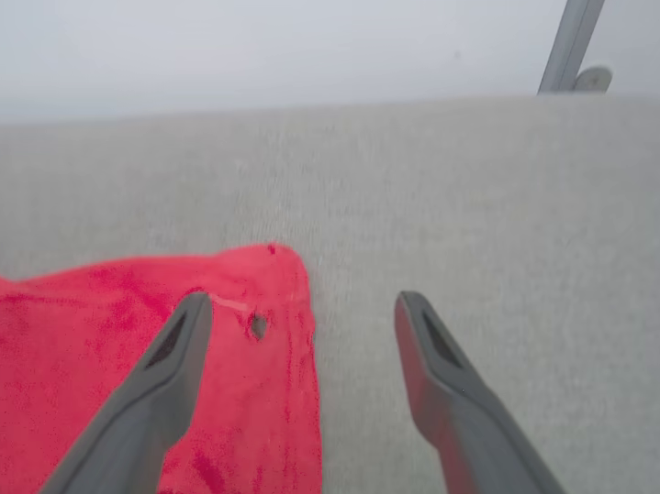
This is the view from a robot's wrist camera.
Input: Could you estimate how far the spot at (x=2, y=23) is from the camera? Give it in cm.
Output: 47.1
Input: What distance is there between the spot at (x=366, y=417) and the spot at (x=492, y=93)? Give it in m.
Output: 0.480
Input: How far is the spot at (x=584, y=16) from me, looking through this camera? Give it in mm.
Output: 517
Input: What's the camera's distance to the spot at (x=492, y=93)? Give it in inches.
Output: 22.6
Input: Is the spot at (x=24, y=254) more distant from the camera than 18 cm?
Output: yes
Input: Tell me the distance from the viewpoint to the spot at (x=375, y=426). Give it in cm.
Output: 22.5
